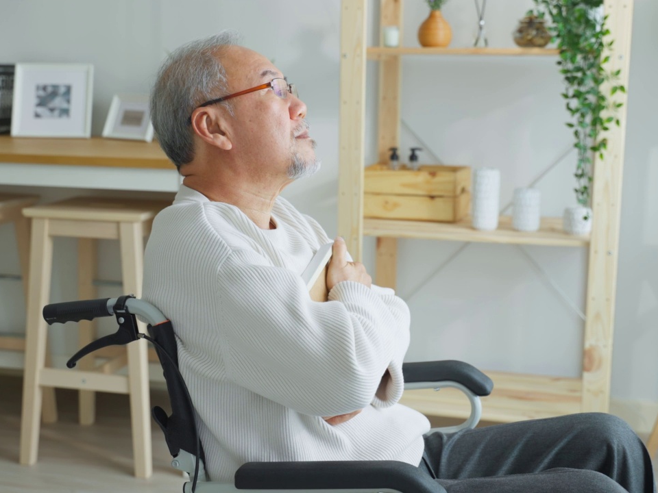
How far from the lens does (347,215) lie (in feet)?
8.00

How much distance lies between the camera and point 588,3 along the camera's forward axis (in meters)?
2.21

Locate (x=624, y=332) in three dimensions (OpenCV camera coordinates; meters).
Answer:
(0.97, 0.28, 2.74)

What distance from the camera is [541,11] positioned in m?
2.48

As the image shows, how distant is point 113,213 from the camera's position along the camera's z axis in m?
2.40

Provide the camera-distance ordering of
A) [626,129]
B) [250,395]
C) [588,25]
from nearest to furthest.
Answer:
[250,395]
[588,25]
[626,129]

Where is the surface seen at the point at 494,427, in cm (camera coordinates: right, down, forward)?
(30, 33, 153)

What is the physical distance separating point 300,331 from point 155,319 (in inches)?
9.0

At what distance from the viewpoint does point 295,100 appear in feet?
4.84

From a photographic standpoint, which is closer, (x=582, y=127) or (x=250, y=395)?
(x=250, y=395)

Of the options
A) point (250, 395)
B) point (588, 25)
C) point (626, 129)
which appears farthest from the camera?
point (626, 129)

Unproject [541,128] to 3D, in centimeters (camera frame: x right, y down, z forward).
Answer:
(68, -38, 267)

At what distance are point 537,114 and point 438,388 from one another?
1.40 metres

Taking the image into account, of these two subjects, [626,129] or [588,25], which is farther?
[626,129]

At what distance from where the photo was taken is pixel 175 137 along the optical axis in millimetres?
1431

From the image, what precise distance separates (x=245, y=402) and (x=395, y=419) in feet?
1.04

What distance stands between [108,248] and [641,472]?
7.18 ft

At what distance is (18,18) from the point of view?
9.96 ft

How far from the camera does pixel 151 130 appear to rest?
2835 millimetres

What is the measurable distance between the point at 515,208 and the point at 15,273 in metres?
1.91

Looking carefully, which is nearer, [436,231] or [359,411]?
[359,411]

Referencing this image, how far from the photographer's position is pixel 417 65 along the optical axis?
8.99ft

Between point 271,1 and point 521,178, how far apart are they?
1.03m
